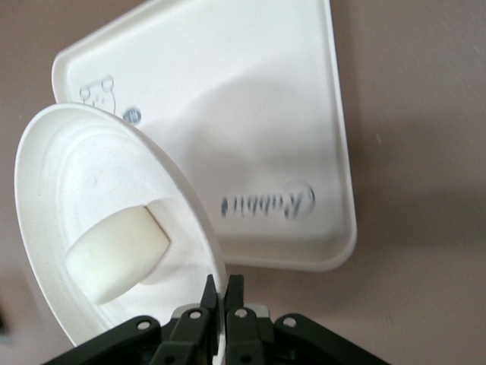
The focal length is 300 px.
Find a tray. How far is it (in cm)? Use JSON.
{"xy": [250, 98], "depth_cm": 22.1}
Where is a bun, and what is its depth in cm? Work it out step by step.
Position in the image: (115, 255)
Opposite edges: (76, 283), (157, 224)
Size in pixels = sqrt((157 - 76)**2 + (283 - 224)**2) = 100 px
True size ~ 6.5 cm
Depth = focal length * true size / size in pixels = 300 * 6.5 / 100 = 19.5 cm
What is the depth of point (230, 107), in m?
0.231
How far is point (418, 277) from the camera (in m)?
0.197
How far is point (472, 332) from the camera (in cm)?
18.9
